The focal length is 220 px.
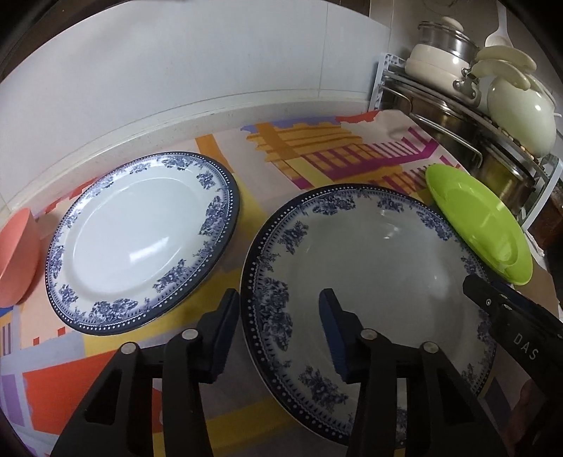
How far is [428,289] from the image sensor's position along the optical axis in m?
0.14

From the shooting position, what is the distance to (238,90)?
25.1cm

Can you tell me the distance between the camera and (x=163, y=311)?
0.360 ft

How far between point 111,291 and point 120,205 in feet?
0.33

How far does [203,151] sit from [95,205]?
146 millimetres

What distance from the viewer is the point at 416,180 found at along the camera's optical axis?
0.785 ft

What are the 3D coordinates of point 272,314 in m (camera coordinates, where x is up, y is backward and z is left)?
(-0.042, -0.115, 0.004)

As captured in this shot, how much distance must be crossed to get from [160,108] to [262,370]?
302 millimetres

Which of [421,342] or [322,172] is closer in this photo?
[421,342]

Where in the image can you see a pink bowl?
(16, 257)

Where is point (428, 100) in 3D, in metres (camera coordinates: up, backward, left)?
(0.235, -0.243, -0.254)

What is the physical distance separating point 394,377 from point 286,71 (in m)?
0.37

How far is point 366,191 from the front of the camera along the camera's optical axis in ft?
0.62

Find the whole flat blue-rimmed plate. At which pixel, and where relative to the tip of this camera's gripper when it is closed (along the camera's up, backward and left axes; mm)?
(141, 243), offset (31, -23, 114)

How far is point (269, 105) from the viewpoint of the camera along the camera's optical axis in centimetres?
27.9

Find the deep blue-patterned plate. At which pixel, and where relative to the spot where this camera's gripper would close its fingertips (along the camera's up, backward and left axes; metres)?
[369, 267], offset (0.013, -0.020, -0.068)

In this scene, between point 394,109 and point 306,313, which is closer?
point 306,313

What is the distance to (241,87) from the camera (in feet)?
0.82

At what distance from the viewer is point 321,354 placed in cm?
10.7
